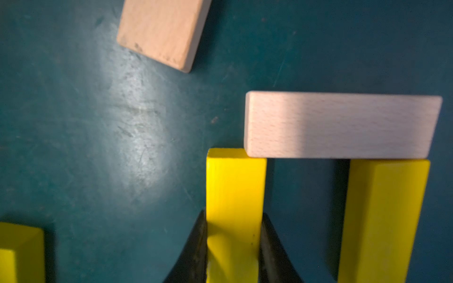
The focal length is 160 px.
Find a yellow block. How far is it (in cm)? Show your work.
Pixel: (235, 172)
Edges: (206, 215), (262, 216)
Span in pixels = √((262 - 206)² + (216 - 215)²) = 56 px
Real span ≈ 2.7 cm
Distance = focal length · real span / span in pixels = 160 · 2.7 / 56 = 7.7 cm
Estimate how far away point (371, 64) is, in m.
0.083
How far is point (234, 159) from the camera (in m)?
0.072
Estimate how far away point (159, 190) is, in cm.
9.4
